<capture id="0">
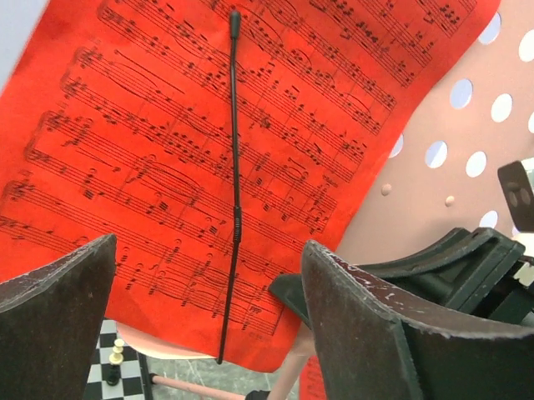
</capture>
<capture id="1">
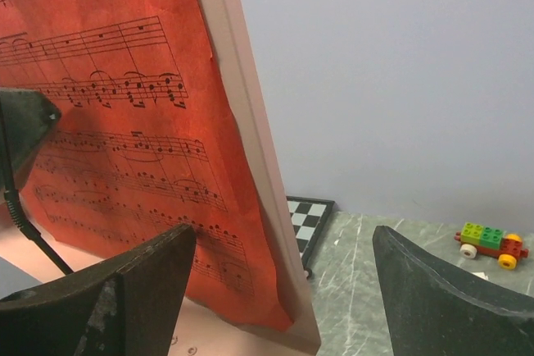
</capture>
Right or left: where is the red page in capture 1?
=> left
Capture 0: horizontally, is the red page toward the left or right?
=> left
